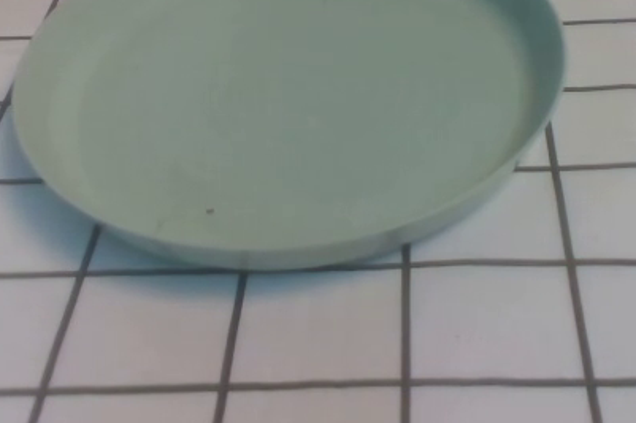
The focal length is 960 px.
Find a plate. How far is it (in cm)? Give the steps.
Position in the image: (279, 91)
Edges: (14, 124), (564, 56)
Size in the image = √((564 − 14)² + (124 − 56)²) = 554 px
Real size ≈ 18.7 cm
Distance = focal length × real size / size in the image = 960 × 18.7 / 554 = 32.4 cm
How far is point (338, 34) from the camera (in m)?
0.372
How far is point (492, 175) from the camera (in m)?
0.287
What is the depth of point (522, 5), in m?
0.367
